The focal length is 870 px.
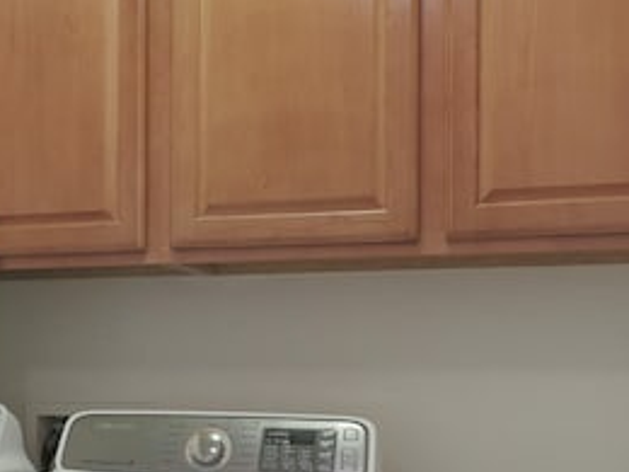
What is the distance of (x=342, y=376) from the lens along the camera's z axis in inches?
74.8

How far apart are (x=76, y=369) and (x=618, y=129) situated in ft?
4.03

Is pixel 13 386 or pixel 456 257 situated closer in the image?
pixel 456 257

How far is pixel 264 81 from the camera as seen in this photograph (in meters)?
1.65

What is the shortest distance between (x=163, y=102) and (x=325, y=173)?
0.34 m

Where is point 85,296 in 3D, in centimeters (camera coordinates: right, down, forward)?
(-54, 14, 201)

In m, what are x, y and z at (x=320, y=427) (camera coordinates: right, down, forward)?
(0.01, 0.36, 1.62)

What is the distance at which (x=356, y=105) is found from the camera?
162 centimetres

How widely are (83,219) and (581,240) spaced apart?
2.96 feet

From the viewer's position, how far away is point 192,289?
1.98 meters

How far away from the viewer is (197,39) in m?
1.68

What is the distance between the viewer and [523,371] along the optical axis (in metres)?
1.85

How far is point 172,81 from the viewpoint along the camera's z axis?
1.68 meters

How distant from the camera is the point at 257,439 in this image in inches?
63.6

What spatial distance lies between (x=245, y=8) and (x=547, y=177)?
0.62m

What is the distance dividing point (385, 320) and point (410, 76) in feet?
1.77

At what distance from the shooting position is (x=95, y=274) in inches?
77.1

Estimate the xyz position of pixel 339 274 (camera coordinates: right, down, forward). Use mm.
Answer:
(49, 87, 1931)

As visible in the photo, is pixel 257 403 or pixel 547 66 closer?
pixel 547 66

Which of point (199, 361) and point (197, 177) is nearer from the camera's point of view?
point (197, 177)

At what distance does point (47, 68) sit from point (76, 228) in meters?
0.32
